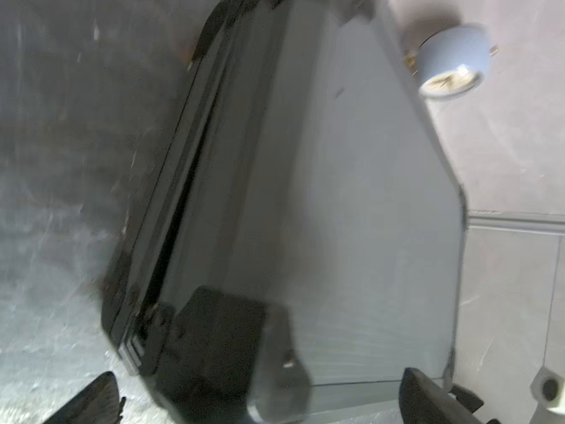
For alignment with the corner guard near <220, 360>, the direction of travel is left.
